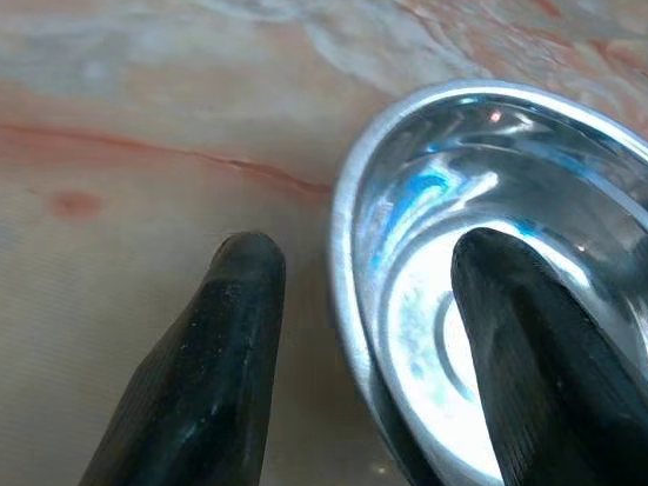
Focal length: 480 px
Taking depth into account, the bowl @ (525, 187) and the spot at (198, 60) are 5.4 in apart.
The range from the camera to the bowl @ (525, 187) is 6.6 in.
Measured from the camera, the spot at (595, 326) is 2.6 in away.
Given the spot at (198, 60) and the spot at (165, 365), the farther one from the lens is the spot at (198, 60).
